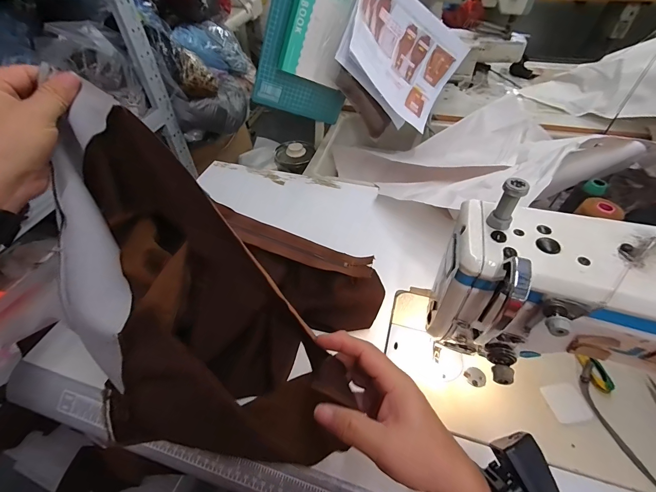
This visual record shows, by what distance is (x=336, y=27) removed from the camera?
2.108ft

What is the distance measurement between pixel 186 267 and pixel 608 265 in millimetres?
394

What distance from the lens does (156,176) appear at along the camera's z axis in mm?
325

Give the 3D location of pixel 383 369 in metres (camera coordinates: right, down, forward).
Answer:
(0.047, 0.105, 0.266)

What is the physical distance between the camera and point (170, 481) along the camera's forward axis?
0.57 m

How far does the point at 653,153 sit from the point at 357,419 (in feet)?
3.46

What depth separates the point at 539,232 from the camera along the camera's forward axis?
0.825 ft

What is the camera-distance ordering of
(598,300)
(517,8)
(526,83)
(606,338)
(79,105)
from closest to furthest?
(598,300)
(606,338)
(79,105)
(517,8)
(526,83)

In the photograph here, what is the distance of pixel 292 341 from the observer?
412 millimetres

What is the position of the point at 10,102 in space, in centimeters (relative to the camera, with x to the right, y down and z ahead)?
(-26.0, -11.7, 25.7)

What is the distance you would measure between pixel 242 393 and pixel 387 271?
0.28m

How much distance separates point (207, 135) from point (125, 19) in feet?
1.73

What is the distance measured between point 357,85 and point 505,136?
36.3cm

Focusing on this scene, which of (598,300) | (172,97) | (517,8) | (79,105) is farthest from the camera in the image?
(172,97)

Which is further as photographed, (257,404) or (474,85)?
(474,85)

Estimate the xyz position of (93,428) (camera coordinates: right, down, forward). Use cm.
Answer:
(-28.7, 22.3, 38.4)

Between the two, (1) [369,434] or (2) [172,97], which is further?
(2) [172,97]

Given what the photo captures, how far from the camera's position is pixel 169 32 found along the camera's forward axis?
3.930 feet

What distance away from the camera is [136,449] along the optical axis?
0.37m

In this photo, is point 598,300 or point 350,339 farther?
point 350,339

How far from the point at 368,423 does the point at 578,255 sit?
0.20 m

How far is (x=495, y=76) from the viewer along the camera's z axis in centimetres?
109.6

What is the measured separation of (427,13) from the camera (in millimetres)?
663
